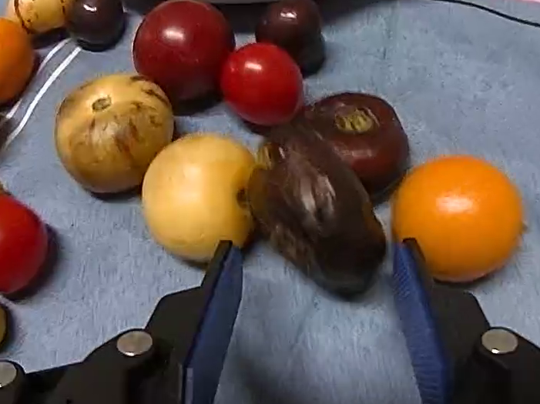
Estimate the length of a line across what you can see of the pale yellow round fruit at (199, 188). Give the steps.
Physical size ≈ 3.8 cm
Endpoints: (193, 262), (205, 133)
Apparent size = √((205 − 193)² + (262 − 133)²) = 130 px
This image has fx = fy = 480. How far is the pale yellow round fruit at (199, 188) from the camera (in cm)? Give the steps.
Distance = focal length × physical size ÷ apparent size = 480 × 3.8 ÷ 130 = 14.0 cm
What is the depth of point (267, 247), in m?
0.147
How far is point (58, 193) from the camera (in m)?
0.162
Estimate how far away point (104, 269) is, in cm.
14.1
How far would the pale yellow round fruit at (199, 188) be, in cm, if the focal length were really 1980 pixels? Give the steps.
Distance = focal length × physical size ÷ apparent size = 1980 × 3.8 ÷ 130 = 57.9 cm
